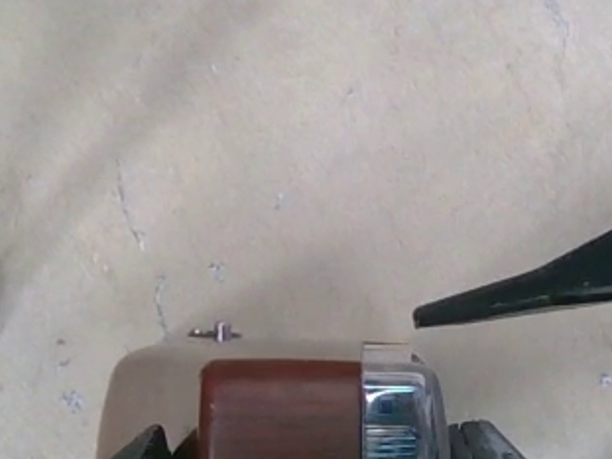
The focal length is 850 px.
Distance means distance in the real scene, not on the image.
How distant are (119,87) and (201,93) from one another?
31 millimetres

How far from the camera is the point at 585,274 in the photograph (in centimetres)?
18.6

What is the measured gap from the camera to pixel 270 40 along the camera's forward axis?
35.1cm

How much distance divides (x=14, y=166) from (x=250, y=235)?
91mm

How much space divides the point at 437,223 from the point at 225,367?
0.733 feet

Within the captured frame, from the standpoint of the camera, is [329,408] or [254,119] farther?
[254,119]

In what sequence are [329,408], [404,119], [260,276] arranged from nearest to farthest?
[329,408], [260,276], [404,119]

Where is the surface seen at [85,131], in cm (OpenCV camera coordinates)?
(-8.3, -3.7, 33.3)

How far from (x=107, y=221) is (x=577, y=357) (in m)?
0.196

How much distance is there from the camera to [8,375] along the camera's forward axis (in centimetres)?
31.0

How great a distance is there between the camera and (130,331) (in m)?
0.319

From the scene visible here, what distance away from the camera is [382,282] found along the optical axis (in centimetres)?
33.7

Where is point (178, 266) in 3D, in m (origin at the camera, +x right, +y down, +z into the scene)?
(-0.048, 0.015, 0.327)

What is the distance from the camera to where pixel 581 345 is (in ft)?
1.128

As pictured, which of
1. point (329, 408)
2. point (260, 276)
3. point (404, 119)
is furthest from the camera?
point (404, 119)

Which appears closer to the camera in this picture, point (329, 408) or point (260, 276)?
point (329, 408)

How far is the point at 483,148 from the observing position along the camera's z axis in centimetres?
35.5

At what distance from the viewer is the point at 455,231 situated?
346 millimetres

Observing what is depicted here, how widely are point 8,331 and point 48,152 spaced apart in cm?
6.9

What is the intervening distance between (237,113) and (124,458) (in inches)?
9.03

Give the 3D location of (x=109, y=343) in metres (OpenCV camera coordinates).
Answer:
(-0.072, 0.043, 0.317)

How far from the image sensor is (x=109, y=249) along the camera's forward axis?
1.066 feet

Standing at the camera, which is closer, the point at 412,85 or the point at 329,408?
the point at 329,408
